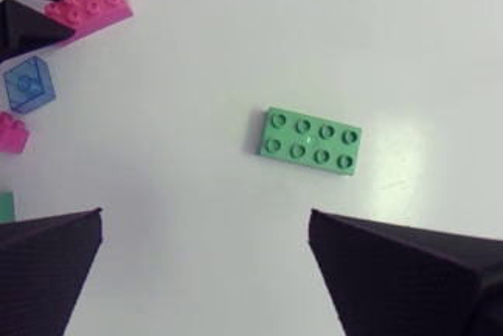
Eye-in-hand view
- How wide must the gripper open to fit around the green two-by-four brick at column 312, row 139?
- 31 millimeters wide.
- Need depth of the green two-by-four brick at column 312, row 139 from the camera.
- That's 215 millimeters.
